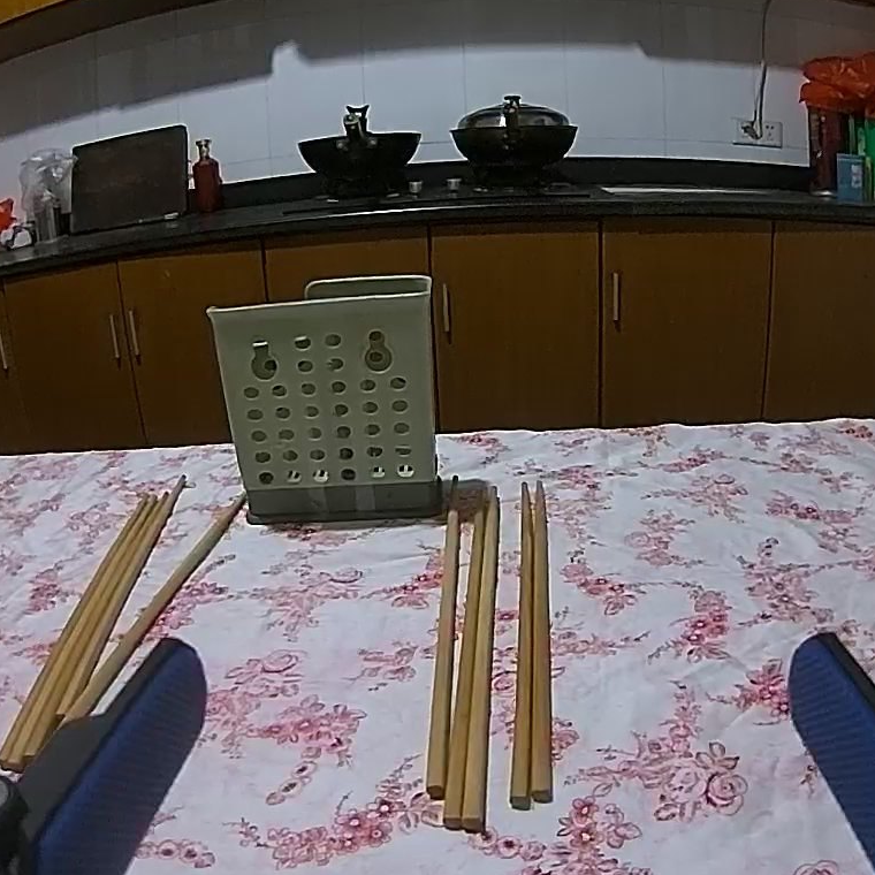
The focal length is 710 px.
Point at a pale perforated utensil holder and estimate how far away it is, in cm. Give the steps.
Position in the image: (328, 381)
Endpoints: (227, 405), (433, 394)
Apparent span = sqrt((433 - 227)^2 + (405 - 394)^2) = 206 px
Real span ≈ 12.8 cm
Depth = focal length * real span / apparent span = 710 * 12.8 / 206 = 44.1 cm
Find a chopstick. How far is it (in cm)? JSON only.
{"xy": [226, 516], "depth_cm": 44.0}
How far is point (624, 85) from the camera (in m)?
1.874
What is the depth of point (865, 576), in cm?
35.5
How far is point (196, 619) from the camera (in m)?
0.340
